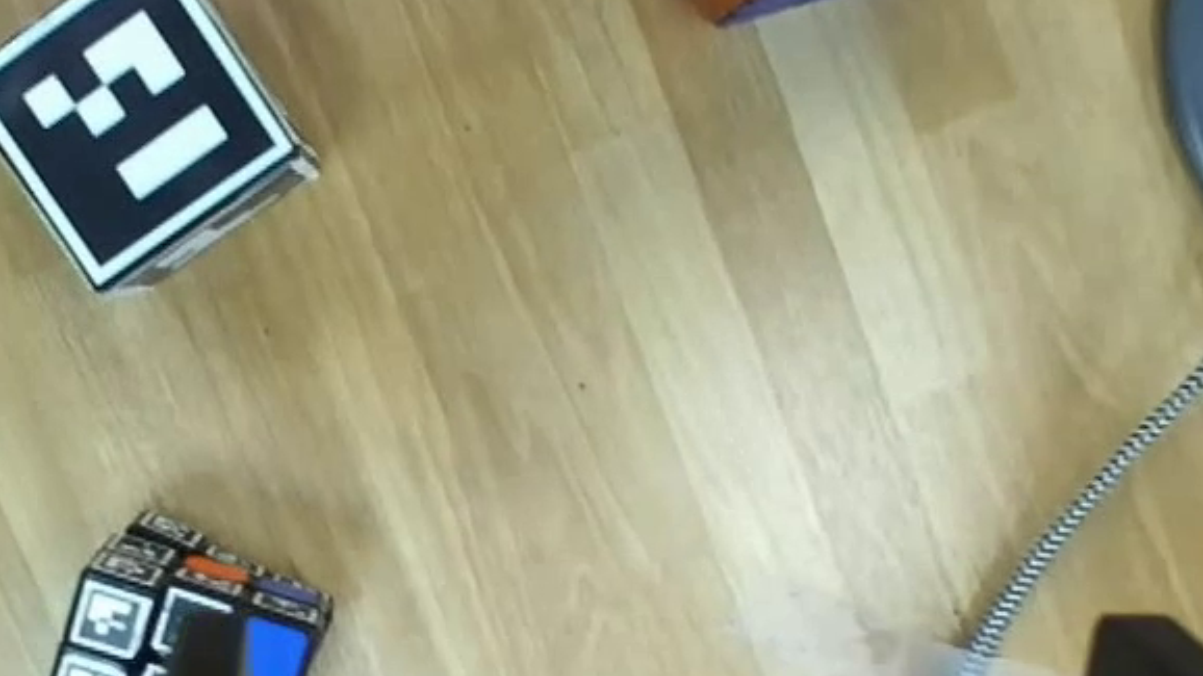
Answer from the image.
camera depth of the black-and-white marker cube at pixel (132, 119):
0.328 metres.
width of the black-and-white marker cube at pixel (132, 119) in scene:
0.055 metres.
